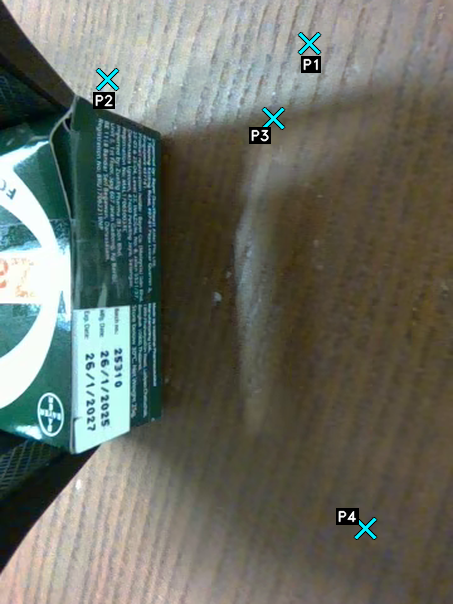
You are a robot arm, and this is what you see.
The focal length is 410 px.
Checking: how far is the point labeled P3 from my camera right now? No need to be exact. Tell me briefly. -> 8 centimeters or so.
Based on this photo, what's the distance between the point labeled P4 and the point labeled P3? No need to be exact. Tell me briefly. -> Best guess: 8 centimeters.
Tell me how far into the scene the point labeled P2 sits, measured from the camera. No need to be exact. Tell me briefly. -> About 10 centimeters from the camera.
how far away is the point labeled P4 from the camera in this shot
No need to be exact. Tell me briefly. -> Around 7 centimeters.
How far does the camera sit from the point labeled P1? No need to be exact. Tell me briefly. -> 7 centimeters or so.
